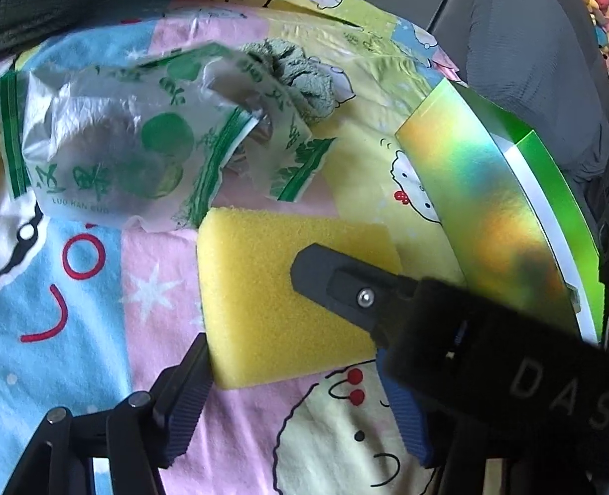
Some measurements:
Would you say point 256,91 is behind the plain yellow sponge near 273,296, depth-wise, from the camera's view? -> yes
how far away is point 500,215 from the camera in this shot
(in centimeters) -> 16.2 cm
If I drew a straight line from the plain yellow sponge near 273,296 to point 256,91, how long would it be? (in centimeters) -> 9.3 cm
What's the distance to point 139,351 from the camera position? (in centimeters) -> 10.7 cm
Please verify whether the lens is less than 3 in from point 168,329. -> no
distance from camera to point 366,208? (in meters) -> 0.188 m
